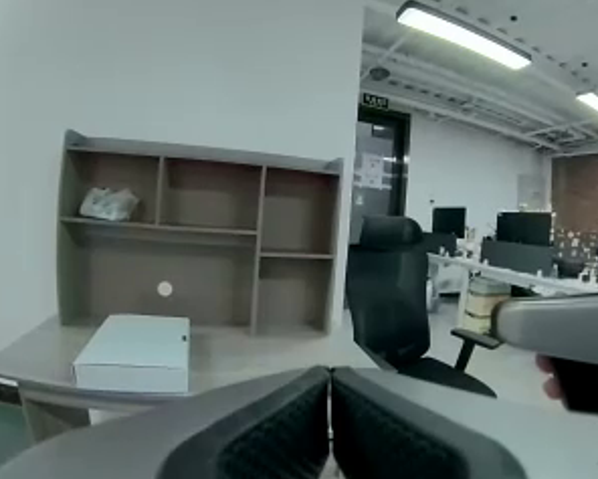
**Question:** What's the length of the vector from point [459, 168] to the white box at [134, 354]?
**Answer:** 4.65 meters

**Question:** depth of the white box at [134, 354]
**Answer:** 0.65 meters

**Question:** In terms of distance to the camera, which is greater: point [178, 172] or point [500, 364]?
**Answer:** point [500, 364]

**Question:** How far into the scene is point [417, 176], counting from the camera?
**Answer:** 3.99 meters

